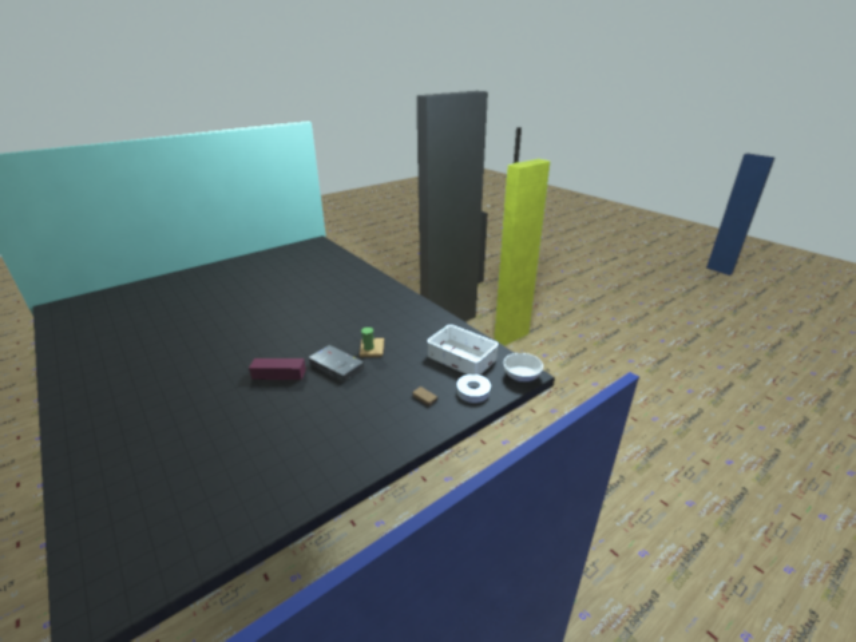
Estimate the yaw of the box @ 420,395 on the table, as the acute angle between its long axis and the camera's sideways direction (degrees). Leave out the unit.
44
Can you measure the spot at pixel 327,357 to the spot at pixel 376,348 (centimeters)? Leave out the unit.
12.4
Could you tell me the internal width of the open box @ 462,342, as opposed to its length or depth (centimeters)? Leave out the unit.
9.0
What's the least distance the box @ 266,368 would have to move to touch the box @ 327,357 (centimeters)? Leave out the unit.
2.0
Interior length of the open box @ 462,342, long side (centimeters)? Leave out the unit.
13.8
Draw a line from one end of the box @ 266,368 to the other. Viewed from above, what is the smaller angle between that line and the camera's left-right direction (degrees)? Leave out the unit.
2
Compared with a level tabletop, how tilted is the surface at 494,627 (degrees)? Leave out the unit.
90
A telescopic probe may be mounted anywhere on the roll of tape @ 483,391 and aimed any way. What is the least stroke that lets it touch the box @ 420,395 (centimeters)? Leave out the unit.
4.8
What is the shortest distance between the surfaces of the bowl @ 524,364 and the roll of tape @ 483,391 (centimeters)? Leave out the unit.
5.2
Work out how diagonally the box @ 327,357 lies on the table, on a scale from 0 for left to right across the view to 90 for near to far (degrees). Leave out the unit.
37
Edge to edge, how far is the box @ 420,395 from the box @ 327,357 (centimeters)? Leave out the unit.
15.2
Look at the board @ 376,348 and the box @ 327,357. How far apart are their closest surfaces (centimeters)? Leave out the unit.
2.8
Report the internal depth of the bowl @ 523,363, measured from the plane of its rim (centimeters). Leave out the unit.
2.6
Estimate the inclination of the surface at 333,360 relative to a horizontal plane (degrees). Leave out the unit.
1
